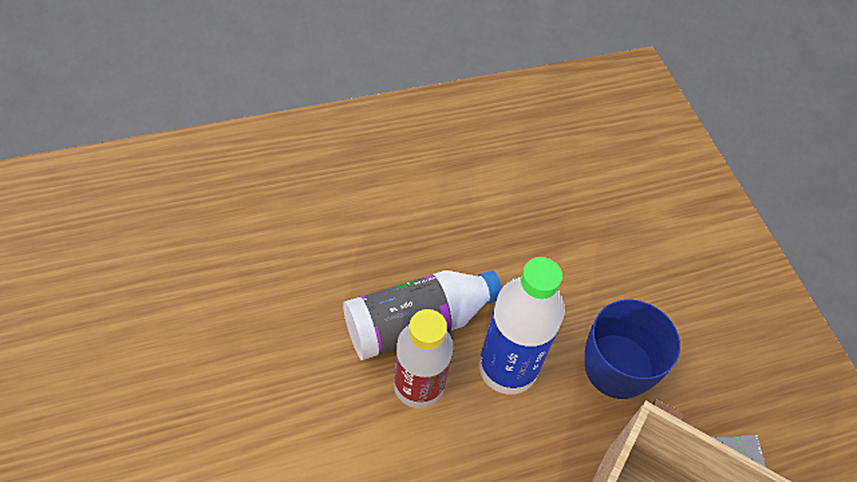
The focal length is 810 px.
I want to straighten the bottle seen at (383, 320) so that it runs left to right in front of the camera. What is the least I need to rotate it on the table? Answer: 22 degrees
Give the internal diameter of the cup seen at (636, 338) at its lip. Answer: 8 cm
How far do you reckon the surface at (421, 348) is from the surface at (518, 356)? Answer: 9 cm
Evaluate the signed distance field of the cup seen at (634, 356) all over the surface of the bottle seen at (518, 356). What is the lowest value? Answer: 4 cm
